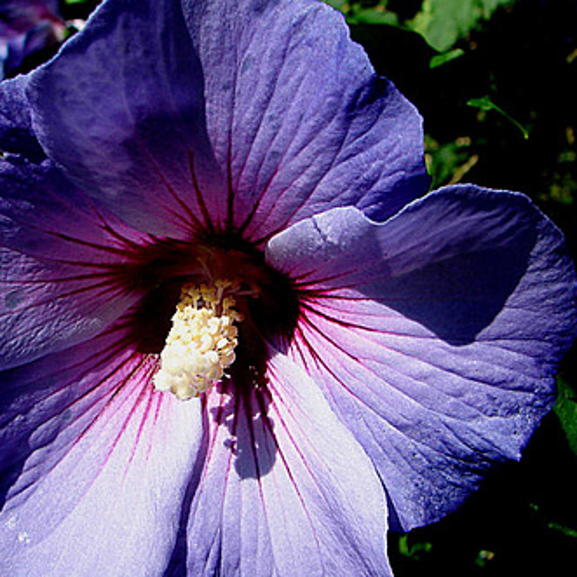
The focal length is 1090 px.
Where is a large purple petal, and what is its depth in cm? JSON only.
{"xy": [224, 107], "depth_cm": 12.5}
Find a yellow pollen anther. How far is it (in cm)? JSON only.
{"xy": [199, 340], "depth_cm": 14.6}
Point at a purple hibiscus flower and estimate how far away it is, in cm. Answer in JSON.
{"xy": [203, 321], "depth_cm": 14.8}
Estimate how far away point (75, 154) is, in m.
0.13
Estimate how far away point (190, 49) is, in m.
0.12
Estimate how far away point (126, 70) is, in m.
0.12
